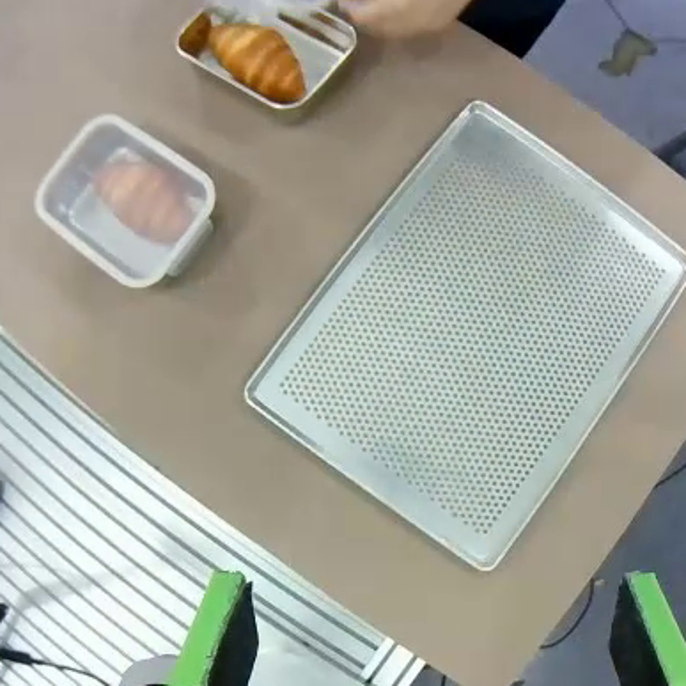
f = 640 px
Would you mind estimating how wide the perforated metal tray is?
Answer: Approximately 30.8 centimetres.
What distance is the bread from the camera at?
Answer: Approximately 59.6 centimetres.
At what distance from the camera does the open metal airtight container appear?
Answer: I'd say 64.3 centimetres.
